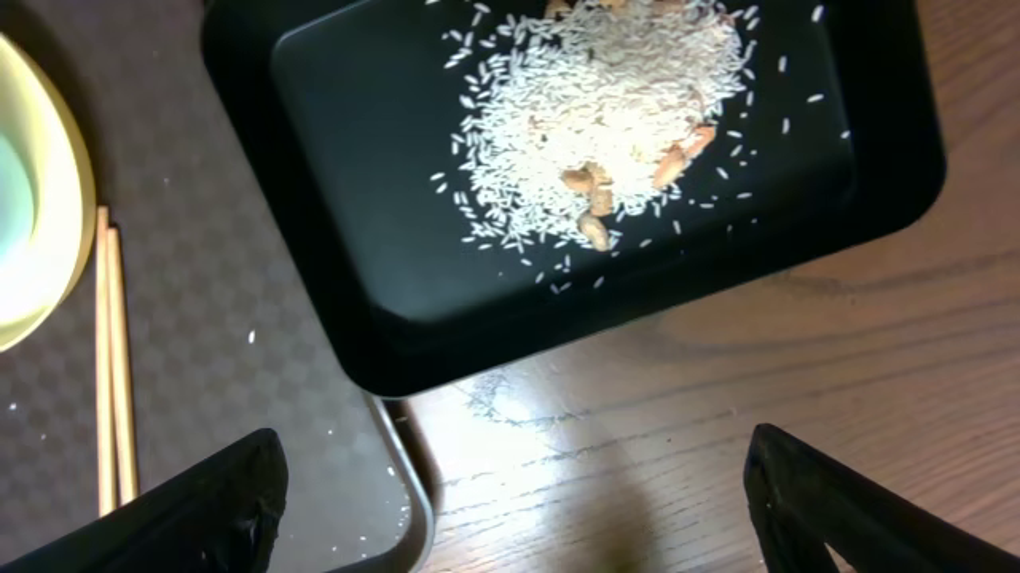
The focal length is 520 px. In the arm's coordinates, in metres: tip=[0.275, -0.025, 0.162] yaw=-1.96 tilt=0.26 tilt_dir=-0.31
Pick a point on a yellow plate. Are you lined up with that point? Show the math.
Yellow plate: pixel (40, 272)
Where the gripper would land: (514, 295)
Offset right in the image ≈ -0.244 m
Offset up in the image ≈ 0.010 m
Image right, in the arm's axes = (cos(yaw), sin(yaw)) = (cos(-1.96), sin(-1.96)) = (-0.379, -0.925)
Image up, in the arm's axes = (-sin(yaw), cos(yaw)) = (0.925, -0.379)
Move = offset right * image right + offset up * image up = -0.244 * (-0.379, -0.925) + 0.010 * (0.925, -0.379) = (0.102, 0.222) m
Goal = tip + move = (0.275, -0.025) + (0.102, 0.222) = (0.377, 0.197) m
Distance to move = sqrt(0.102^2 + 0.222^2) = 0.244 m
Lined up (within 0.02 m)? 0.244 >= 0.02, so no
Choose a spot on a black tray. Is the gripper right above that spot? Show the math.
Black tray: pixel (338, 88)
Where the gripper would land: (514, 295)
Offset right in the image ≈ -0.084 m
Offset up in the image ≈ 0.100 m
Image right, in the arm's axes = (cos(yaw), sin(yaw)) = (cos(-1.96), sin(-1.96)) = (-0.379, -0.925)
Image up, in the arm's axes = (-sin(yaw), cos(yaw)) = (0.925, -0.379)
Move = offset right * image right + offset up * image up = -0.084 * (-0.379, -0.925) + 0.100 * (0.925, -0.379) = (0.124, 0.040) m
Goal = tip + move = (0.275, -0.025) + (0.124, 0.040) = (0.399, 0.015) m
Distance to move = sqrt(0.124^2 + 0.040^2) = 0.130 m
Lined up (within 0.02 m)? 0.130 >= 0.02, so no
